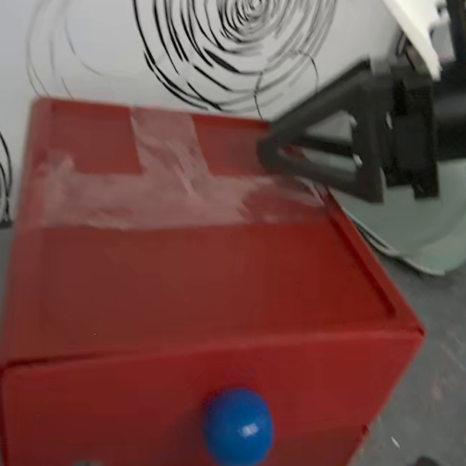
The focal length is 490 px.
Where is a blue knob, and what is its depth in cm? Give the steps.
Position in the image: (237, 414)
Edges: (204, 429), (273, 429)
Size in the image = 273 − 204 = 69 px
Physical size ≈ 2.9 cm
Depth = focal length × physical size / size in the image = 490 × 2.9 / 69 = 20.6 cm
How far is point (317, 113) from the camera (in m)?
0.27
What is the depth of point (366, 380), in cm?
23.9
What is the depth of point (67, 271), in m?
0.21
